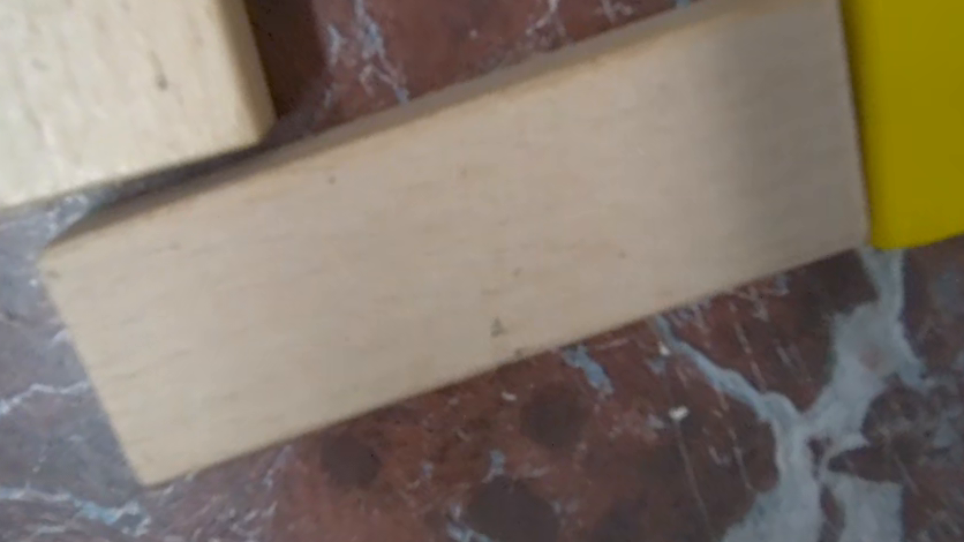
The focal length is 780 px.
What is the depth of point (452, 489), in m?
0.111
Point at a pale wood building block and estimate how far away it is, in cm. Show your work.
Location: (642, 171)
Endpoints: (83, 359), (851, 99)
Apparent size = sqrt((851 - 83)**2 + (359 - 99)**2) = 811 px
Real size ~ 8.9 cm
Depth = focal length * real size / apparent size = 780 * 8.9 / 811 = 8.6 cm
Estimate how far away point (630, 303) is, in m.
0.089
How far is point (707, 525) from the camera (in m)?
0.116
